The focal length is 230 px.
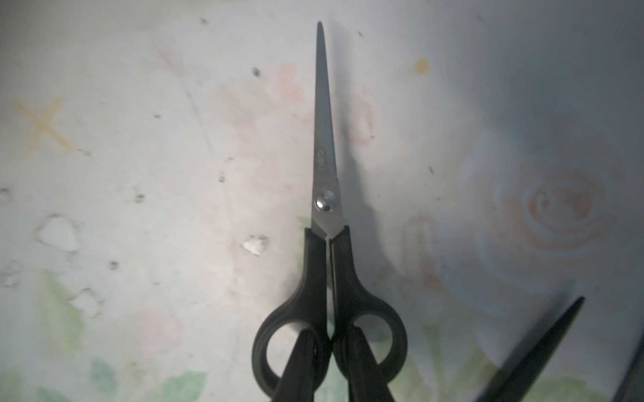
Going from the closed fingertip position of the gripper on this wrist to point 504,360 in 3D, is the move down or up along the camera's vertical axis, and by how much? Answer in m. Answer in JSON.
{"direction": "down", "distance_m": 0.018}

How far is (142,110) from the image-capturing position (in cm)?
10.4

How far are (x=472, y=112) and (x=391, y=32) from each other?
0.155 feet

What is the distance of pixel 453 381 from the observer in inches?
4.32

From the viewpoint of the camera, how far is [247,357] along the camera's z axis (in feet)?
0.374

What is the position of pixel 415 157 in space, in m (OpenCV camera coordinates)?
(0.041, -0.020, 0.101)

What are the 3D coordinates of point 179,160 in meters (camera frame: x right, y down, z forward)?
(-0.067, -0.020, 0.105)

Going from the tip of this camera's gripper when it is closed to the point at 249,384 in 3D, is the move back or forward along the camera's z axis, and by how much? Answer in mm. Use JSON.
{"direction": "forward", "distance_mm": 20}

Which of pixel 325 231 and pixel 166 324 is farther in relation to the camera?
pixel 166 324

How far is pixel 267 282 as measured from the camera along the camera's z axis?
4.31 inches

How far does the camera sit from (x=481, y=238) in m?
0.103

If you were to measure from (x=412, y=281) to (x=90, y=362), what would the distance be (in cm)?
17.0

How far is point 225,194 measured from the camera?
0.106 m

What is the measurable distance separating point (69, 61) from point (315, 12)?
0.375 feet

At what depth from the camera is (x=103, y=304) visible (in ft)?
0.374

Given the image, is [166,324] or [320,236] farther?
[166,324]

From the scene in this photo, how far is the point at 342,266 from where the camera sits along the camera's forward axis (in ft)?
0.292

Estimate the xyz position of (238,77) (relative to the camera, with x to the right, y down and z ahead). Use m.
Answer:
(-0.038, -0.054, 0.101)

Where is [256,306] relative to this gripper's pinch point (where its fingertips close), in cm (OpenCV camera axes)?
(-3.3, -0.5, 1.6)

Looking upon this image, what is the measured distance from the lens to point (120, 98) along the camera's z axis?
10.4cm

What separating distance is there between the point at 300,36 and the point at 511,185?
111mm

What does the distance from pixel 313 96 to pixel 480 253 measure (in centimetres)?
10.1

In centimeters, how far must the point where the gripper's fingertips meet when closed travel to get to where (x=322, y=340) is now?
1.5

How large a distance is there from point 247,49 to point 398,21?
0.217ft
